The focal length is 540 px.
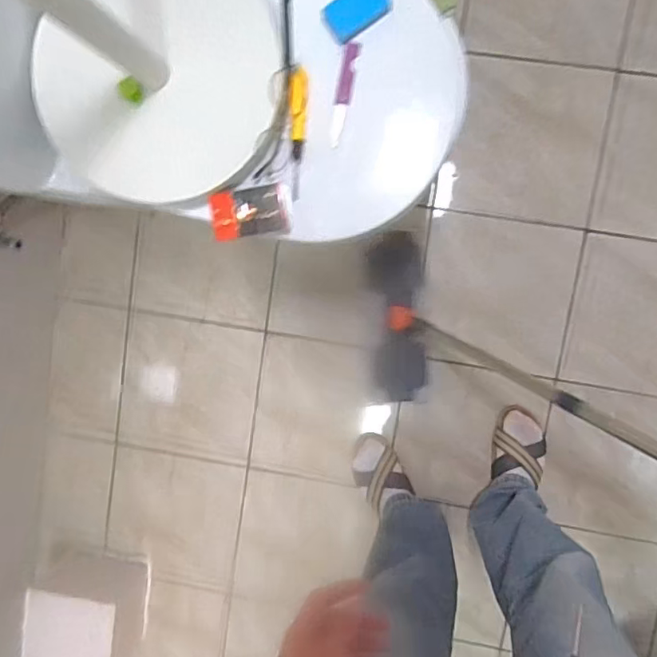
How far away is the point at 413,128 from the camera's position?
64.9 centimetres

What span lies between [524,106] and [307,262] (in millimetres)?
506

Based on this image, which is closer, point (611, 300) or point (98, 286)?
point (611, 300)

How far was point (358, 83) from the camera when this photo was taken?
0.644 metres

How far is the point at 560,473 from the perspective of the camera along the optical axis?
110.5 cm

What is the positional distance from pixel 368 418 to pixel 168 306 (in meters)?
0.483

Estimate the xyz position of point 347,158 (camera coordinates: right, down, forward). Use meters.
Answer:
(0.024, -0.205, 0.660)

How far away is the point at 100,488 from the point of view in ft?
3.988

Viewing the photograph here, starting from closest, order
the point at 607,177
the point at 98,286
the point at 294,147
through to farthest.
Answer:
the point at 294,147 → the point at 607,177 → the point at 98,286

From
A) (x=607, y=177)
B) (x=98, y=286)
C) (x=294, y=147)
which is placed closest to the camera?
(x=294, y=147)

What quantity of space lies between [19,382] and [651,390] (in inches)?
51.80

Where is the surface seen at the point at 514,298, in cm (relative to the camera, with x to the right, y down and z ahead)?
(37.5, -5.9, 107.7)

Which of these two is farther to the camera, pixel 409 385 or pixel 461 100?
pixel 409 385

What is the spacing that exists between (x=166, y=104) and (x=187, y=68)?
0.047 meters

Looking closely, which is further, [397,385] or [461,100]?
[397,385]

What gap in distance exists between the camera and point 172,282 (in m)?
1.156

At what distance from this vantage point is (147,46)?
2.019 ft

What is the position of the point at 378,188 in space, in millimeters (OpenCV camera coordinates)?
(62, -171, 666)

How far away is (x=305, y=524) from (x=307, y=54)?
91.2cm

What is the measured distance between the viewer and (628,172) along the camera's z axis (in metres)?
1.026

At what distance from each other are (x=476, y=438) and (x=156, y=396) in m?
0.688

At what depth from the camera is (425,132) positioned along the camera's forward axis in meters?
0.649

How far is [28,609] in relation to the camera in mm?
1097
